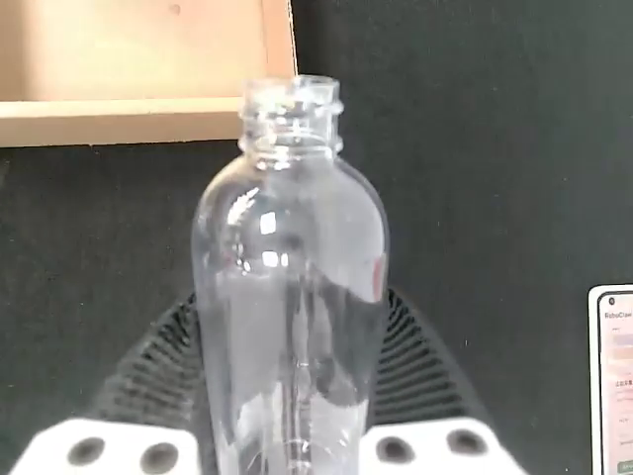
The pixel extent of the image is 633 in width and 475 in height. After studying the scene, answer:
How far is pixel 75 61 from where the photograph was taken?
23.2 centimetres

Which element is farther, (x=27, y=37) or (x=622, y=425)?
(x=622, y=425)

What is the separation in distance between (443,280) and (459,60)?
14.0cm

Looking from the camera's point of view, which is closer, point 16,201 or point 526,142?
point 16,201

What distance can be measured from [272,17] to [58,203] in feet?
0.482

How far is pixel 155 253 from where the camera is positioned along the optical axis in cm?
23.8

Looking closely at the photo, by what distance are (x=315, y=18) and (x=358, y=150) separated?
0.268 feet

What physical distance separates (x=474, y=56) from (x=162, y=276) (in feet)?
0.771

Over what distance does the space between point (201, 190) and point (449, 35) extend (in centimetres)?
18.6

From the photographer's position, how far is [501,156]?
0.950 ft

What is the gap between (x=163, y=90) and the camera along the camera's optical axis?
9.51 inches

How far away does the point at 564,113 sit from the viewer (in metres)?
0.306

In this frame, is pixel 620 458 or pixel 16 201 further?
pixel 620 458

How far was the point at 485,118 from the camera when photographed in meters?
0.289

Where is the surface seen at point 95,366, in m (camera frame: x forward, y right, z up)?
(0.229, -0.109, -0.068)

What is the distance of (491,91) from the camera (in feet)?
0.958

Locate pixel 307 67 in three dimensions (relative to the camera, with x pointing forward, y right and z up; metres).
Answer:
(0.262, -0.002, 0.096)

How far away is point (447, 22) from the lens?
289 mm

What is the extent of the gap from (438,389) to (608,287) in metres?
0.264

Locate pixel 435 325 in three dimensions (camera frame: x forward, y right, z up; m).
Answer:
(0.273, 0.076, -0.056)

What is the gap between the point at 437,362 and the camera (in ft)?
0.366
